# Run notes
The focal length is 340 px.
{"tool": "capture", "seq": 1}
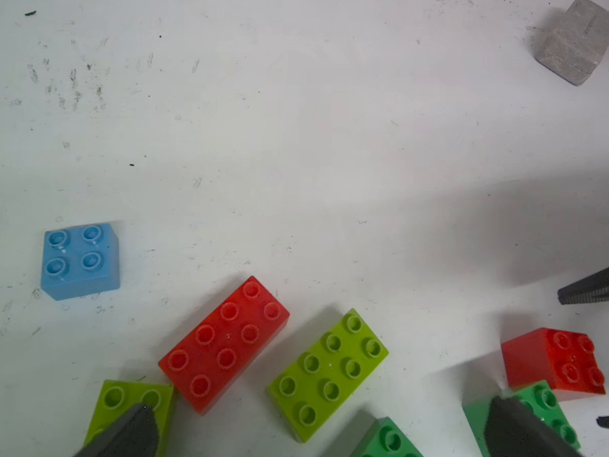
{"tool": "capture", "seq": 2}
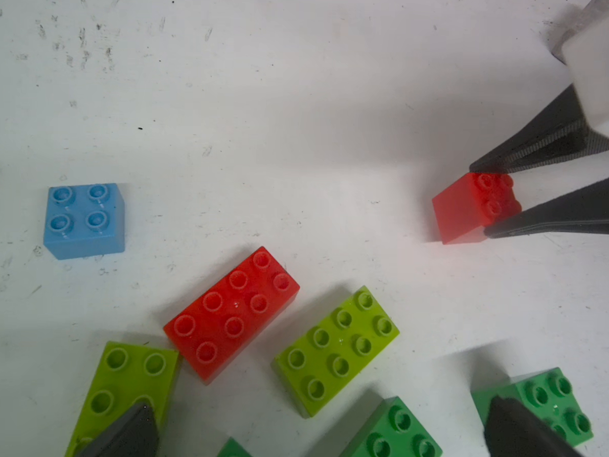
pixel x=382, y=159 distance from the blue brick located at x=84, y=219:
201 mm
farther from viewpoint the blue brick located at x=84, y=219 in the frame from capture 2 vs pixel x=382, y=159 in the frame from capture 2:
pixel x=382, y=159 in the frame from capture 2
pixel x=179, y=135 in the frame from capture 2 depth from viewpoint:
245 mm
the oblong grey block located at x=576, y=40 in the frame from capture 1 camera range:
393 mm
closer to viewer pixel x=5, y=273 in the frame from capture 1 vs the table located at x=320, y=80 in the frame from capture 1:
pixel x=5, y=273 in the frame from capture 1
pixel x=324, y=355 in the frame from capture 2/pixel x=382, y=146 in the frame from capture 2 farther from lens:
pixel x=382, y=146 in the frame from capture 2
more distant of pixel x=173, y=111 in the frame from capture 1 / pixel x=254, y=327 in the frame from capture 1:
pixel x=173, y=111 in the frame from capture 1
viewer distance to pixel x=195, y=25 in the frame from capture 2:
300 mm
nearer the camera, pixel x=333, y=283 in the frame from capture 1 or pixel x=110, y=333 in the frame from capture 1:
pixel x=110, y=333 in the frame from capture 1
